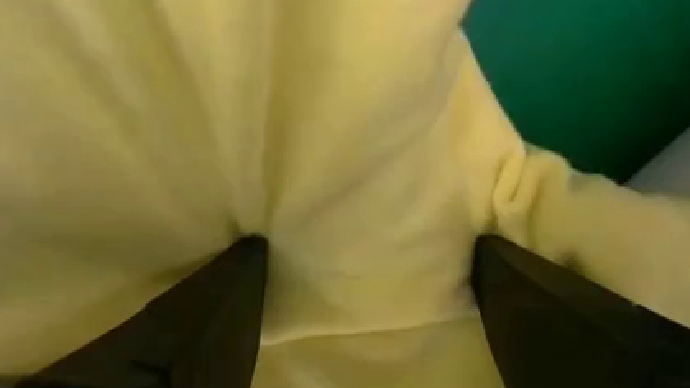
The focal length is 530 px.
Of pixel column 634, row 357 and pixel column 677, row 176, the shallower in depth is pixel column 634, row 357.
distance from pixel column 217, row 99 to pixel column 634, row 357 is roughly 2.9 inches
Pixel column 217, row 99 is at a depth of 3.7 inches.
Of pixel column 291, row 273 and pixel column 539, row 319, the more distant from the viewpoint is pixel column 291, row 273.
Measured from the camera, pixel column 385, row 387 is 4.5 inches away.
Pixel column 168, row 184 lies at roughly 3.9 inches from the camera.
